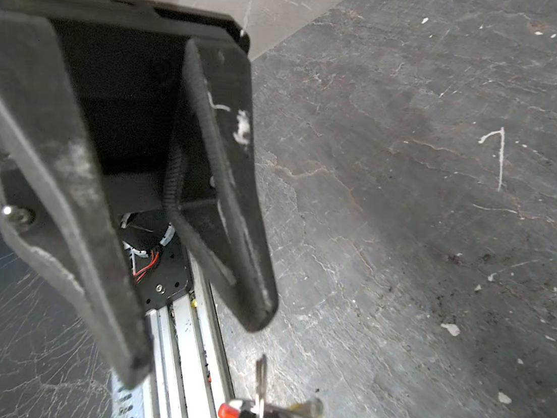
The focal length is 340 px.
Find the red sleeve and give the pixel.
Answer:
(229, 412)

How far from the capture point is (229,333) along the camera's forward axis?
336mm

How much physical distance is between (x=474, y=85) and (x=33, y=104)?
16.59 inches

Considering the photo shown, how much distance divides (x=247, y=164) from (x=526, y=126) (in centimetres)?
34.6

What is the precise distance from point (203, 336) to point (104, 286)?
0.31 metres

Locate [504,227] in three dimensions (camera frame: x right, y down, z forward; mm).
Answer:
(189, 16, 297)

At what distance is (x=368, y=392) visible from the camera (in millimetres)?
265

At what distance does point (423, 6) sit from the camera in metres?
0.49

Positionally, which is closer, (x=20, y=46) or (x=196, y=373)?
(x=20, y=46)

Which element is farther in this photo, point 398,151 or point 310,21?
point 310,21

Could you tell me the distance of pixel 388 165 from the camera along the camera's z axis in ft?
1.22

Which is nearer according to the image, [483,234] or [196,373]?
[483,234]

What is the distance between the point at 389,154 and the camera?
37.9 cm

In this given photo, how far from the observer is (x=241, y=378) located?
0.31m

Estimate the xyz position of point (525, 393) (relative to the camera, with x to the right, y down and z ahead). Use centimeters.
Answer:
(16.8, 11.9, 23.4)

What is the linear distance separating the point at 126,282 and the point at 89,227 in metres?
0.01

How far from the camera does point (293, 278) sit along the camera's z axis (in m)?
0.34

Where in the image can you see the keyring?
(260, 386)

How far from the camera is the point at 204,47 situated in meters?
0.11
